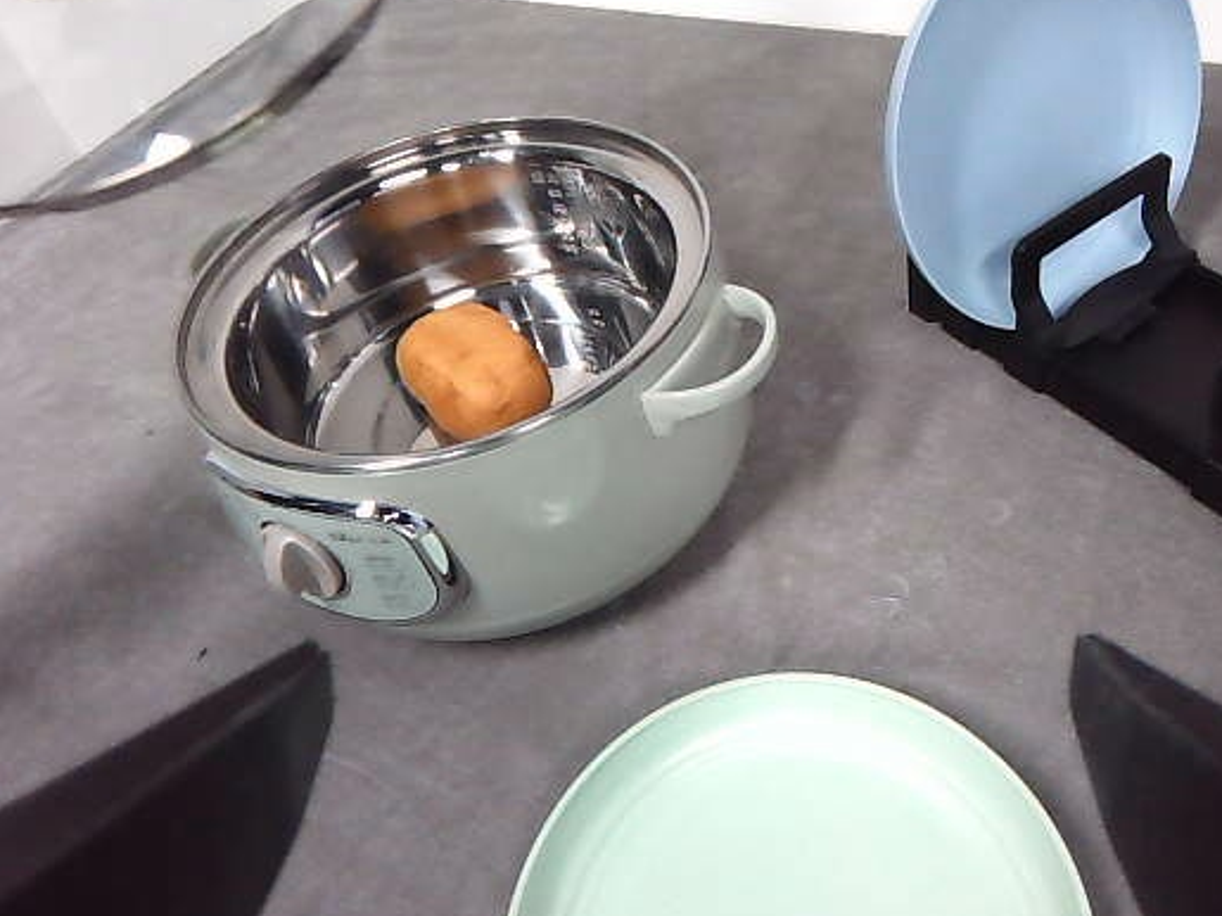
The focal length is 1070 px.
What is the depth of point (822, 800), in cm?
41.1
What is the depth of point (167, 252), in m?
0.770
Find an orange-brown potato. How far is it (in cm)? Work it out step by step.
Pixel: (468, 361)
Opposite edges: (423, 402), (520, 337)
Span in the image = √((520 − 423)² + (402 − 337)²) = 117 px
Actual span ≈ 5.4 cm
Depth = focal length × actual span / span in the image = 1070 × 5.4 / 117 = 49.4 cm
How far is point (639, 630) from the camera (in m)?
0.487
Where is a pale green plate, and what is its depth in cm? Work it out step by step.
Pixel: (788, 829)
Opposite edges: (542, 831), (1054, 831)
Span in the image = 1054 − 542 = 512 px
Actual span ≈ 18.4 cm
Depth = focal length × actual span / span in the image = 1070 × 18.4 / 512 = 38.5 cm
